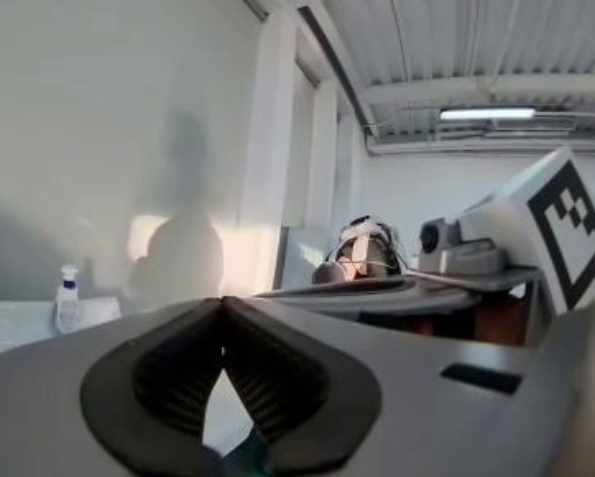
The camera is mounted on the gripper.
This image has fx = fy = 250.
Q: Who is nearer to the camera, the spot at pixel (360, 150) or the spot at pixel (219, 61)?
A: The spot at pixel (219, 61)
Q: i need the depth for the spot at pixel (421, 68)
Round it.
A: 2.3 m
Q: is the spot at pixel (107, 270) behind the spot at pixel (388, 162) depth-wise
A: Nope
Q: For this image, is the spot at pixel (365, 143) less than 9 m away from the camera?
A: Yep
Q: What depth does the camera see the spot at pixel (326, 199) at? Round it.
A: 2.2 m
